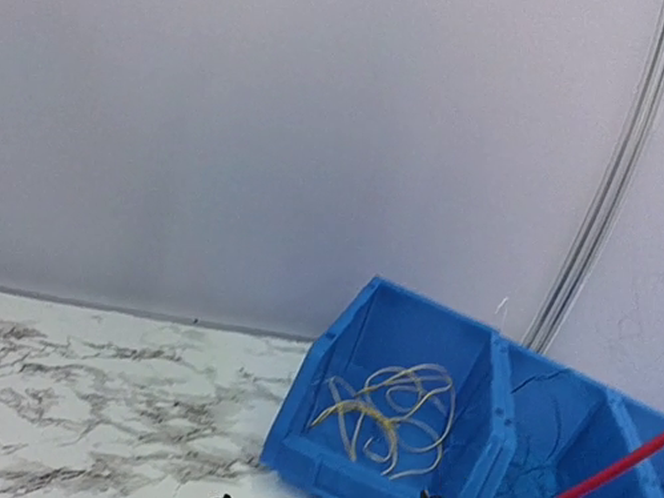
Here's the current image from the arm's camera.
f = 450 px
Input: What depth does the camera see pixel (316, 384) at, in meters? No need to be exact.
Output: 0.33 m
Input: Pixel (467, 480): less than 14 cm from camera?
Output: no
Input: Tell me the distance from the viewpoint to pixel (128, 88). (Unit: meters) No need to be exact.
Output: 0.40 m
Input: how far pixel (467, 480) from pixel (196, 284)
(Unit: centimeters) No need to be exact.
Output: 36 cm
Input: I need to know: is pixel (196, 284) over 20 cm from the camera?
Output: yes
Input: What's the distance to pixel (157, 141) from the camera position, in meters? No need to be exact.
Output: 0.43 m
